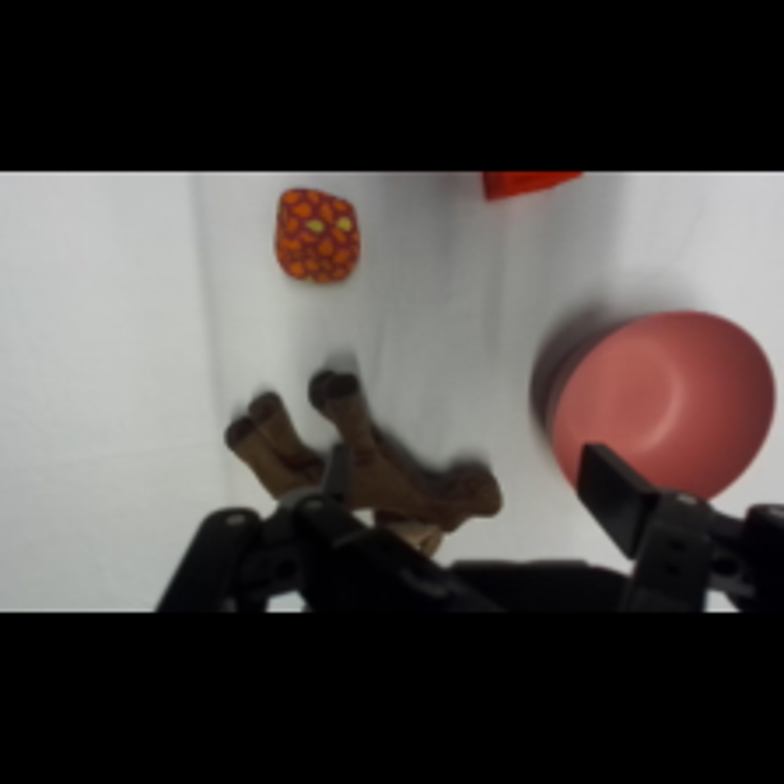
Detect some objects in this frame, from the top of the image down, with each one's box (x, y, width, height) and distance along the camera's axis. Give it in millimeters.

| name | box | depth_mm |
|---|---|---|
| orange patterned beanbag | [276, 189, 84, 95] | 313 |
| red object | [550, 312, 227, 188] | 379 |
| brown toy animal | [228, 374, 276, 182] | 364 |

